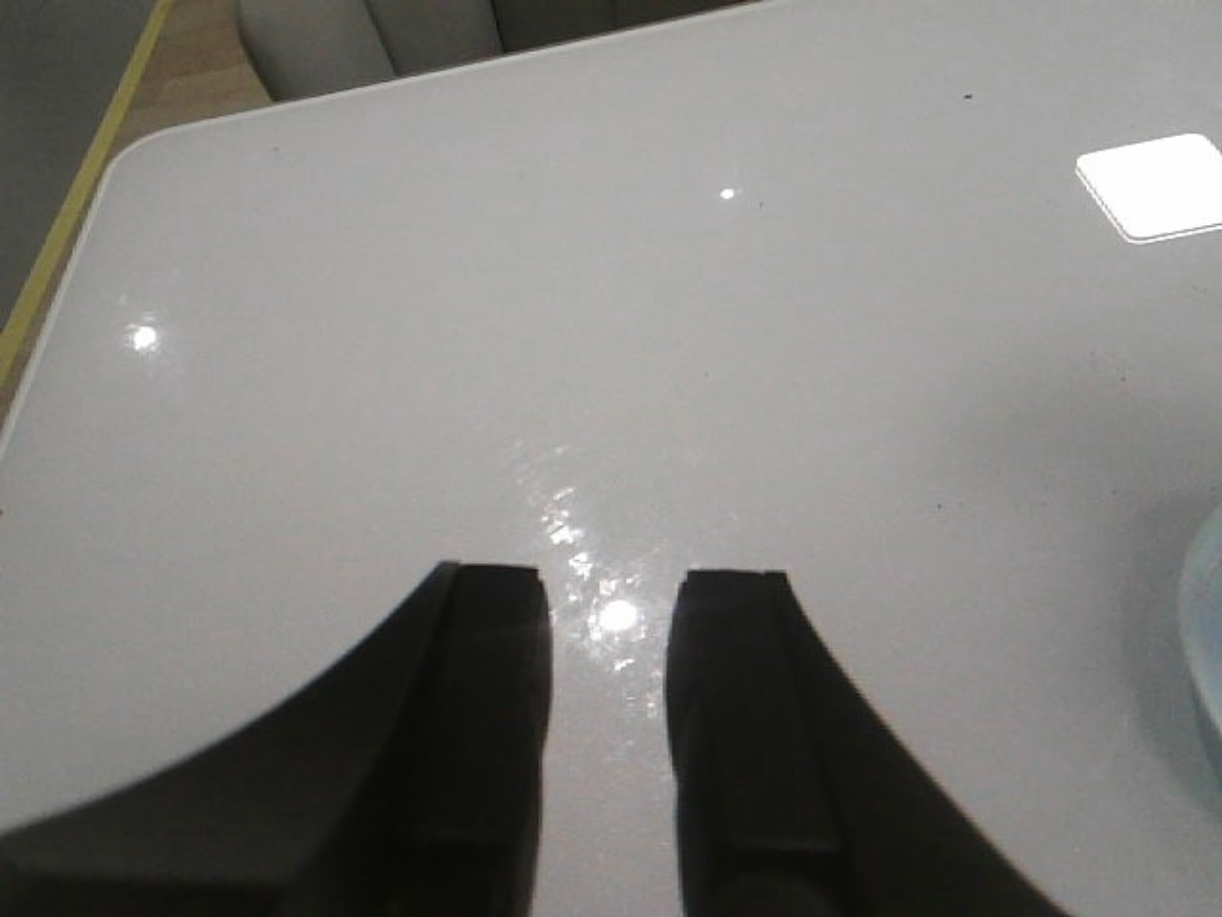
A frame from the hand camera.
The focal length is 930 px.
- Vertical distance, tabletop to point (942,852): 11.5 inches
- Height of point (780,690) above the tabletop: 11.0 inches
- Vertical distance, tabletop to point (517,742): 11.1 inches
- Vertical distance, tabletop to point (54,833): 12.1 inches
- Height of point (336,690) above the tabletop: 11.3 inches
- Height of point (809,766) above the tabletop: 11.2 inches
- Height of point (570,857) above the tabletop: 0.0 inches
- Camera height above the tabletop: 14.4 inches
